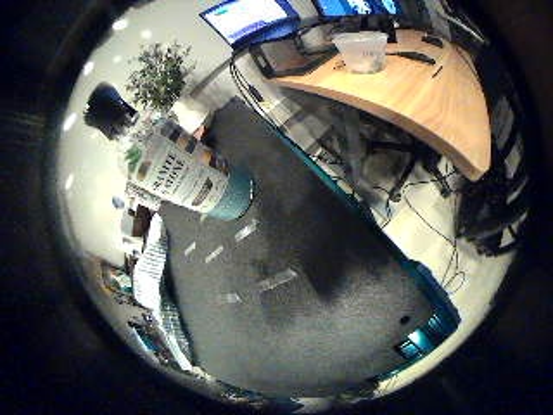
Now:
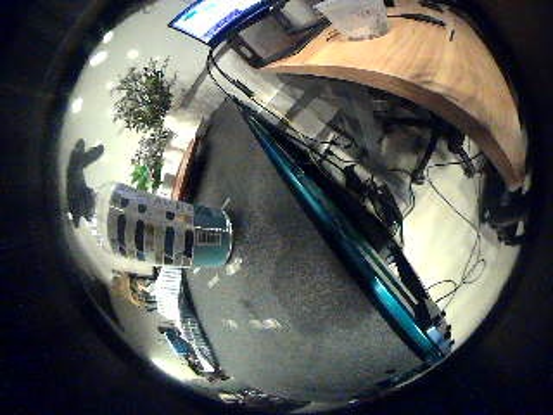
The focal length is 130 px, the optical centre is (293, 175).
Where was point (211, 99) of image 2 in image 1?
[218, 98]
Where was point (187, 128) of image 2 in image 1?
[194, 118]
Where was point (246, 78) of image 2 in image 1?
[256, 85]
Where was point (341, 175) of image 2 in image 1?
hidden
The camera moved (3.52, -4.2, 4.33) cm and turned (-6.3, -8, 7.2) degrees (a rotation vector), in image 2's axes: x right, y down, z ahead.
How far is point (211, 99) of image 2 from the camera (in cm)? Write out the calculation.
Match in image 1: (218, 98)
Lens distortion: too large to triangulate
Estimated depth ≈ 49.0 cm
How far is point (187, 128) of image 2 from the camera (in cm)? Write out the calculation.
Match in image 1: (194, 118)
Lens distortion: too large to triangulate
Estimated depth ≈ 34.5 cm
